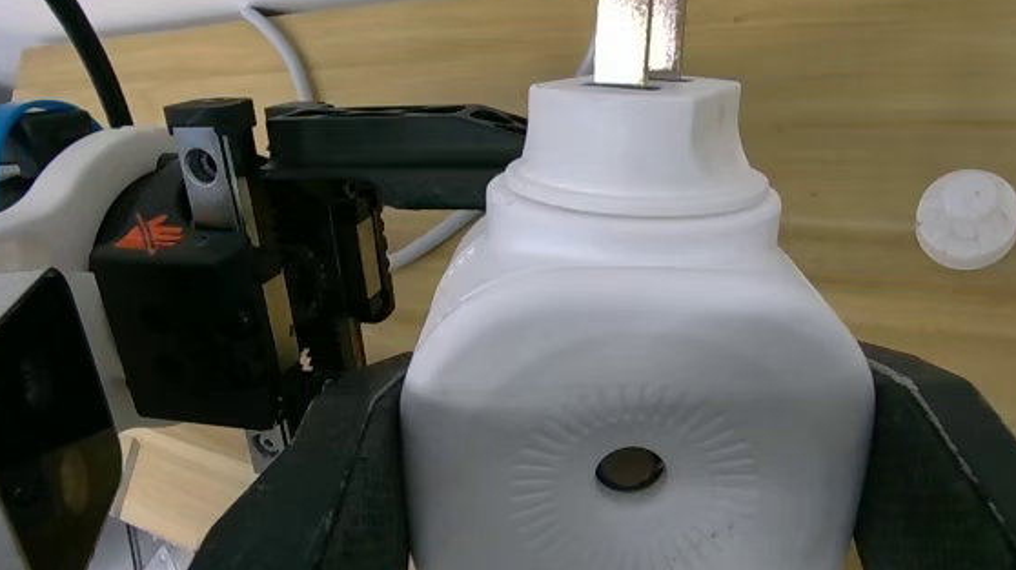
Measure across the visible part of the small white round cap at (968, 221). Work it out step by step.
Actual size: about 3.1 cm
Edges: (968, 170), (968, 270)
Size in the image = 270 - 170 = 100 px
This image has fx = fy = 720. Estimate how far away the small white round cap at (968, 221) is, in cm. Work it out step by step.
Depth = focal length * actual size / size in the image = 720 * 3.1 / 100 = 22.3 cm
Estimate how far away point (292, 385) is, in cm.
14.1
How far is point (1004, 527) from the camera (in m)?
0.060
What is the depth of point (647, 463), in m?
0.084
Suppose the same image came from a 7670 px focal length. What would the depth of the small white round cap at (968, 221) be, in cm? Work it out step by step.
Depth = focal length * actual size / size in the image = 7670 * 3.1 / 100 = 237.8 cm
